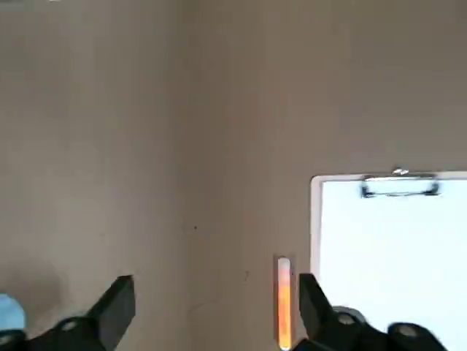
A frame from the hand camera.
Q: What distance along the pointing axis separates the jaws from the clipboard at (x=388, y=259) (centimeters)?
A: Around 22.1 cm forward.
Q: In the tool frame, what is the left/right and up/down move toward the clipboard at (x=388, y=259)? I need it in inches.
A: You'd move 8.6 in right and 3.3 in down.
